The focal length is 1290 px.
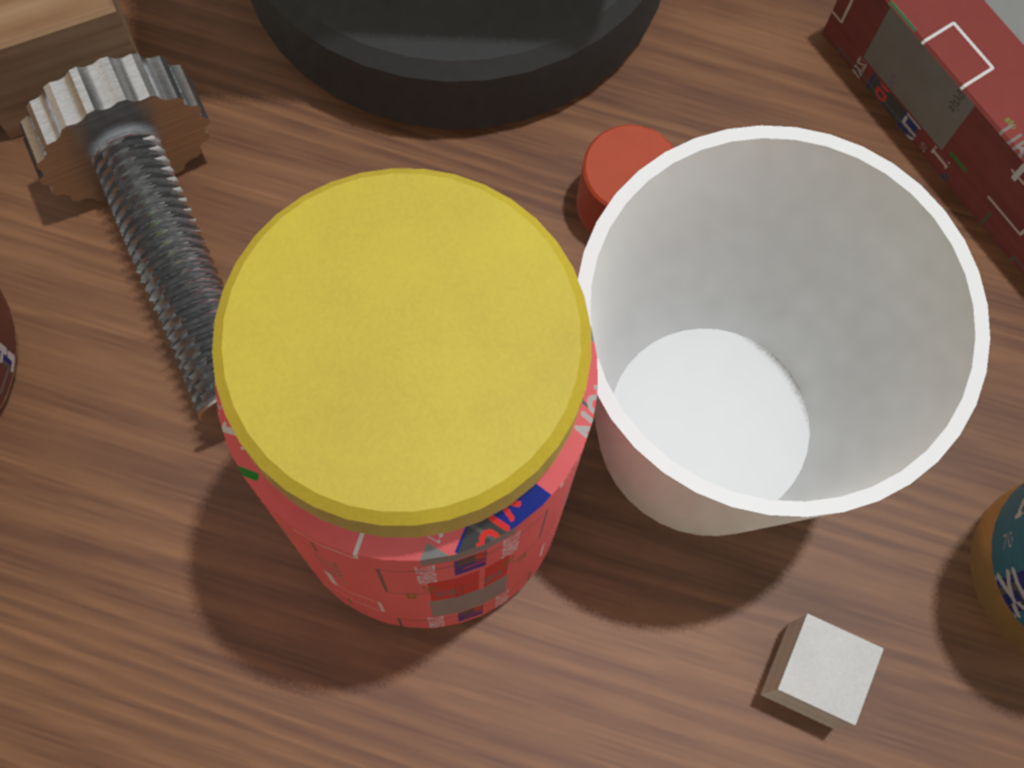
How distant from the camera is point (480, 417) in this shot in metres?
0.222

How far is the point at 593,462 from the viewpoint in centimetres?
35.5

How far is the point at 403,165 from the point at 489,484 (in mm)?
183

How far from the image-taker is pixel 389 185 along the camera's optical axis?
23.4 cm

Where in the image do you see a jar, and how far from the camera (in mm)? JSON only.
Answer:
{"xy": [408, 389], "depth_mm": 223}

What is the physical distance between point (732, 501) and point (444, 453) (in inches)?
2.73

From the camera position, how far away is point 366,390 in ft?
0.730

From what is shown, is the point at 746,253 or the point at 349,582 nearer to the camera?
the point at 349,582

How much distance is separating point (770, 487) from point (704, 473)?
18 mm

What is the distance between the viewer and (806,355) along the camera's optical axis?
349 mm

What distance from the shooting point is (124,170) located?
34.2 centimetres

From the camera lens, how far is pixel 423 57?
13.82 inches

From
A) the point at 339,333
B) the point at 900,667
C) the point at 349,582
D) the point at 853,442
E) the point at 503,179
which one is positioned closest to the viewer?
the point at 339,333

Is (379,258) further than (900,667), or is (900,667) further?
(900,667)

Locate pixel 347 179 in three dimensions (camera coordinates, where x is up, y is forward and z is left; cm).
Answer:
(3.7, 23.5, 3.0)

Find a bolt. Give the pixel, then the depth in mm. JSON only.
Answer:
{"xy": [131, 159], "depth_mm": 342}

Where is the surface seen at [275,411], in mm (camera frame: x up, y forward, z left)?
(-5, 221, 40)

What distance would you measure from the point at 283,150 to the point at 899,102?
182 millimetres

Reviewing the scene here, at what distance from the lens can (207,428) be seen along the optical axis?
35.5 cm
